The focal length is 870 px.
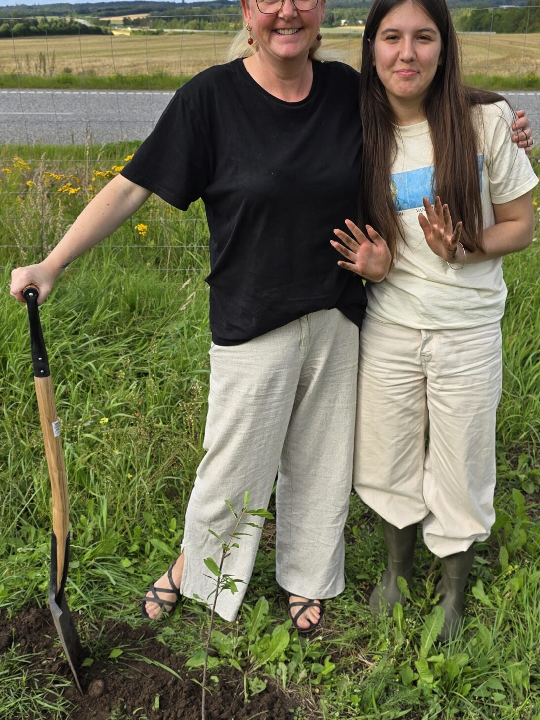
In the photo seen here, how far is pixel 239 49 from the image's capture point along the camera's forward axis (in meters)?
2.49

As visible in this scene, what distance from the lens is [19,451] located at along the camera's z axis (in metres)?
3.49

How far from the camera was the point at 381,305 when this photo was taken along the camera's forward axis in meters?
2.62

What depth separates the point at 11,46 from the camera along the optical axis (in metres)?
13.7

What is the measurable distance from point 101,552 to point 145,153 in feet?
4.77

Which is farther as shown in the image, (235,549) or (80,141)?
(80,141)

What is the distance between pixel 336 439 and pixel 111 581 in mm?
970

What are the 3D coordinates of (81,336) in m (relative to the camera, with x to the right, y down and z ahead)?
(-0.88, -0.10, 4.11)

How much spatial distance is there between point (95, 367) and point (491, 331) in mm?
2000

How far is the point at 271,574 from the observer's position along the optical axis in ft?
10.1

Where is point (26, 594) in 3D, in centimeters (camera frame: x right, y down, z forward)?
(-82, 79, 286)

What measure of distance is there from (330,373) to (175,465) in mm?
1055

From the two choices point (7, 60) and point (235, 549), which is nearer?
point (235, 549)

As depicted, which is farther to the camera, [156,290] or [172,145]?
[156,290]

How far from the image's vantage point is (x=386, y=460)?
2742mm

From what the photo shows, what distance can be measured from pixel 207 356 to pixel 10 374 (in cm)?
87

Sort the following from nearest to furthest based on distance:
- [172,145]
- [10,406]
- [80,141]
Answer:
[172,145] → [10,406] → [80,141]

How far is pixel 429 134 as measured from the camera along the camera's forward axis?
2447 millimetres

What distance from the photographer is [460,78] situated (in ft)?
7.87

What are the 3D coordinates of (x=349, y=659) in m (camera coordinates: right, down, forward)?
(0.26, 0.96, 2.70)

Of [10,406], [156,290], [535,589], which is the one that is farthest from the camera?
[156,290]

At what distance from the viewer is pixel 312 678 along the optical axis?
2614 mm

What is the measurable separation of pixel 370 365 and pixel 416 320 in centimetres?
21
